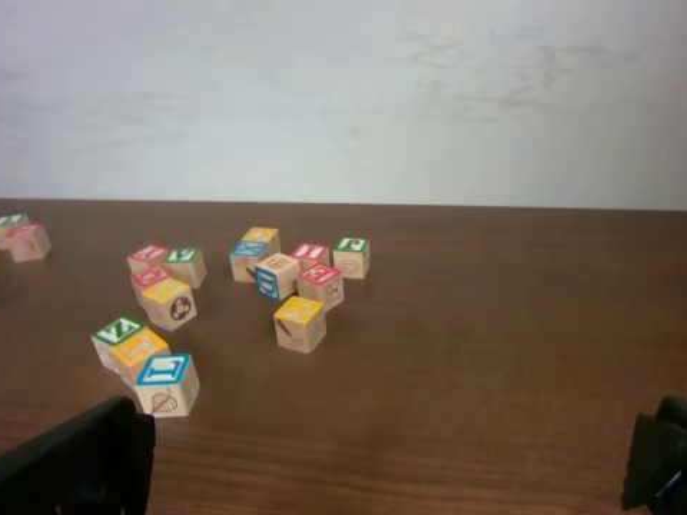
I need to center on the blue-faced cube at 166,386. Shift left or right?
It's left for the blue-faced cube at 166,386.
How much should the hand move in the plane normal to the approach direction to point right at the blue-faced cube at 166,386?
It's 5.2 inches to the left and 5.2 inches down in the gripper's frame.
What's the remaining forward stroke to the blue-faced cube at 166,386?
6.6 inches or so.
